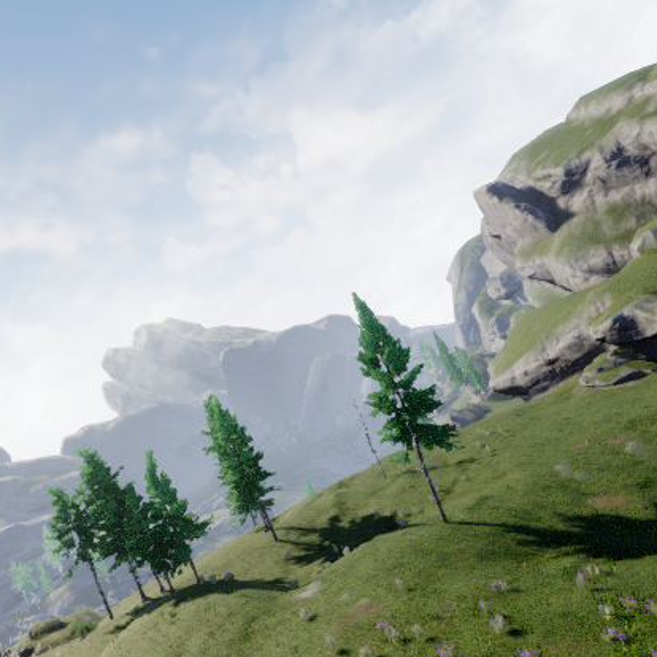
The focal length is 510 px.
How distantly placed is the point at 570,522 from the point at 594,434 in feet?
40.2

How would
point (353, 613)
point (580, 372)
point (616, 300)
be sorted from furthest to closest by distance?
point (580, 372)
point (616, 300)
point (353, 613)

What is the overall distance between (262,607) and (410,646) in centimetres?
1107

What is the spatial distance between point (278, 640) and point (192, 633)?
593 cm

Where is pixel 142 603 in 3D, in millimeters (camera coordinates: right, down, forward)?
(-15676, 22813, 40929)

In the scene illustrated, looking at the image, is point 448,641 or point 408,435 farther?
point 408,435

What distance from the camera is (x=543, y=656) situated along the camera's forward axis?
18501mm

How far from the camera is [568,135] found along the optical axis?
7917cm

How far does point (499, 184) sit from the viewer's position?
8117 cm

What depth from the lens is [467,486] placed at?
40.8 meters

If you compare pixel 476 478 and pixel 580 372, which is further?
pixel 580 372

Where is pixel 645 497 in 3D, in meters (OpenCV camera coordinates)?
(17.49, 9.50, 31.31)

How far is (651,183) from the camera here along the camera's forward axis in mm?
66668

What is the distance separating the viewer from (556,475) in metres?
36.3

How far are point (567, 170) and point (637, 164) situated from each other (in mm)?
8257

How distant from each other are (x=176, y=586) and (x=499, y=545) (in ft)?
91.8

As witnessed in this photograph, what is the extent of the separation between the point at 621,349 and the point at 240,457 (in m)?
36.8

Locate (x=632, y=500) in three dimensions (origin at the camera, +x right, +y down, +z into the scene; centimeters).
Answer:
(1676, 967, 3119)

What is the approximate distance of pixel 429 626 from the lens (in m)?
22.4

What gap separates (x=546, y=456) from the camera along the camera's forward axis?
131 feet

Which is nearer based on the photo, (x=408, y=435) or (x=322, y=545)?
(x=408, y=435)

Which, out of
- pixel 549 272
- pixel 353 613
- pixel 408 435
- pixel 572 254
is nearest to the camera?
pixel 353 613

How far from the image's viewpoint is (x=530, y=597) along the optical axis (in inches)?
897
